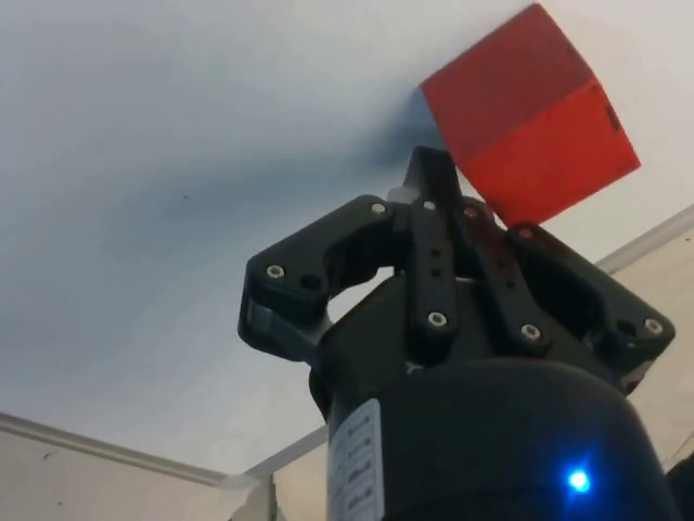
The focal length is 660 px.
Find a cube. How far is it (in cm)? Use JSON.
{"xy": [526, 115], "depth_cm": 19.3}
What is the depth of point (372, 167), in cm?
27.9
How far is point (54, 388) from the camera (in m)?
0.368
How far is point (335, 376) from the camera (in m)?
0.134
